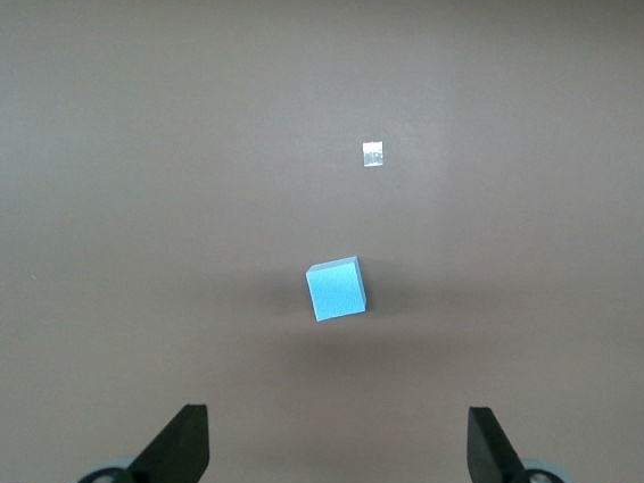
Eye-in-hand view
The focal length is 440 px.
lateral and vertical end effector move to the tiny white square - right 2 centimetres, up 15 centimetres
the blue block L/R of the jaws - left
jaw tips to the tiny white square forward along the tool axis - 41 centimetres
